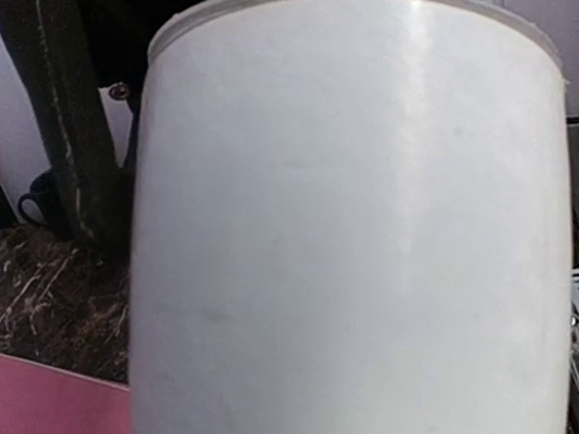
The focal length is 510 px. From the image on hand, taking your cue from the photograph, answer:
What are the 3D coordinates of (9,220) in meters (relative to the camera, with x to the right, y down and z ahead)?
(-0.510, -0.003, 0.844)

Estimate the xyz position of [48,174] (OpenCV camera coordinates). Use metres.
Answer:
(-0.359, -0.069, 0.711)

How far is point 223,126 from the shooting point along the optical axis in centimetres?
4.9

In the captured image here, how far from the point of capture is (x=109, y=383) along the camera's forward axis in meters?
0.448

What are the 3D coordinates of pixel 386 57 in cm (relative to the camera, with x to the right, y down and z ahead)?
(0.9, -1.5, 4.6)

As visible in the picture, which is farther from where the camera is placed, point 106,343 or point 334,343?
point 106,343

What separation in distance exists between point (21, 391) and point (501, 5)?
0.592 m

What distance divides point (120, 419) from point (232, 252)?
1.389ft

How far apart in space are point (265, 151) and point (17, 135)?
89.9cm

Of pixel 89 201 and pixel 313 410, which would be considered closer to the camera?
pixel 313 410

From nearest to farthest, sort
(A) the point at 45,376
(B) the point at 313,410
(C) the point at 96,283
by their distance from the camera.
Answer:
(B) the point at 313,410 → (A) the point at 45,376 → (C) the point at 96,283

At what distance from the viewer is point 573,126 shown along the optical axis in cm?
69.4

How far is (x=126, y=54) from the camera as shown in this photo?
0.399 feet

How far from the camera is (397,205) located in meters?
0.044

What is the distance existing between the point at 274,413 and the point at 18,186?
37.69 inches

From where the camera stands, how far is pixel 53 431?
40.6 cm

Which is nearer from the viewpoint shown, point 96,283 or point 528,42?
point 528,42

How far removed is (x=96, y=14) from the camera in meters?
0.110

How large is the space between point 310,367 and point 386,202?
1.6 centimetres

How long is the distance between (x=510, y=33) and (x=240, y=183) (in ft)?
0.107

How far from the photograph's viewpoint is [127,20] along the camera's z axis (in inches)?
4.63

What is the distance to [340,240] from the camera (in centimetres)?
4.4

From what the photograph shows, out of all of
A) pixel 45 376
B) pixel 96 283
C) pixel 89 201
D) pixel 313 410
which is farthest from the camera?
pixel 96 283
